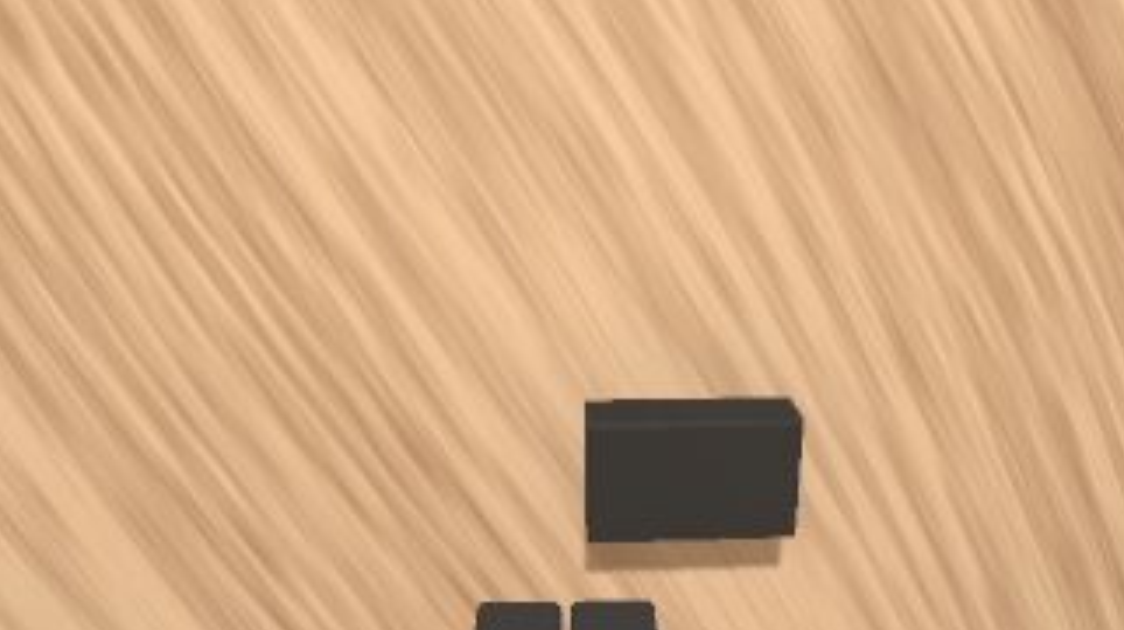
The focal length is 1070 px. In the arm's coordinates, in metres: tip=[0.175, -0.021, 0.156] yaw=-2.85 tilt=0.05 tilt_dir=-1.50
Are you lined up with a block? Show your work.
Block: at (691, 470)
Where the gripper would land: (556, 301)
Error right in the image: about 0.035 m
Error up in the image: about -0.040 m
Image right, in the arm's axes = (cos(yaw), sin(yaw)) = (cos(-2.85), sin(-2.85)) = (-0.958, -0.287)
Image up, in the arm's axes = (-sin(yaw), cos(yaw)) = (0.287, -0.958)
Move = error right * image right + error up * image up = 0.035 * (-0.958, -0.287) + (-0.040) * (0.287, -0.958) = (-0.045, 0.028) m
New position = tip + move = (0.175, -0.021) + (-0.045, 0.028) = (0.130, 0.007) m
Distance to move = sqrt((-0.045)^2 + 0.028^2) = 0.053 m
Lined up (within 0.02 m)? 0.053 >= 0.02, so no
